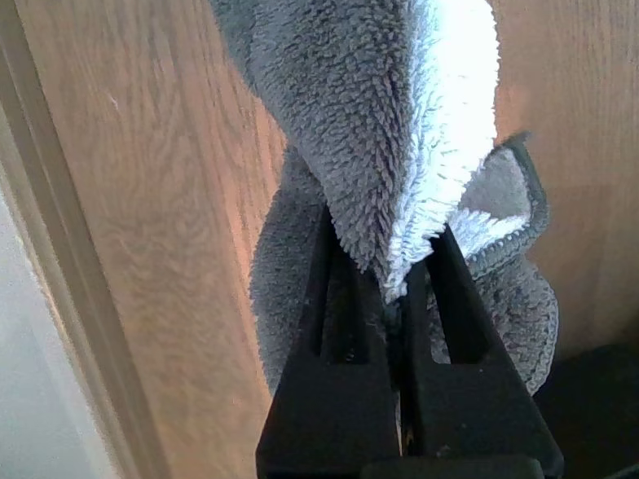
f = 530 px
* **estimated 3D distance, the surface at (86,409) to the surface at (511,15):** 53 cm
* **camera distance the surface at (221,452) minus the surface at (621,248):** 16 cm
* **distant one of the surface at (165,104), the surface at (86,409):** the surface at (86,409)
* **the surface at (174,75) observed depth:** 44 cm
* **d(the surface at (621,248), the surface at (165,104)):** 44 cm
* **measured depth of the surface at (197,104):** 45 cm
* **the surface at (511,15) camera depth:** 40 cm
